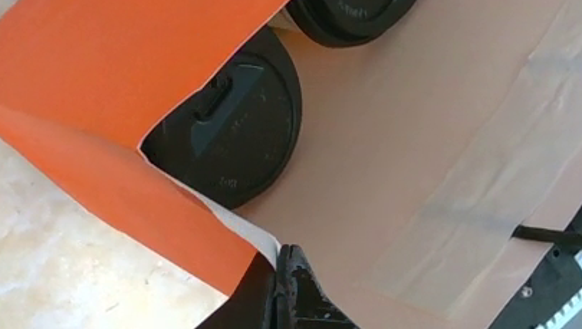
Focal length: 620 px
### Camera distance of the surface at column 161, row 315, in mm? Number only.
404

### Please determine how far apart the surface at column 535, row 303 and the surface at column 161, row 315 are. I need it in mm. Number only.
305

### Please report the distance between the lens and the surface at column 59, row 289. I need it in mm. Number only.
380

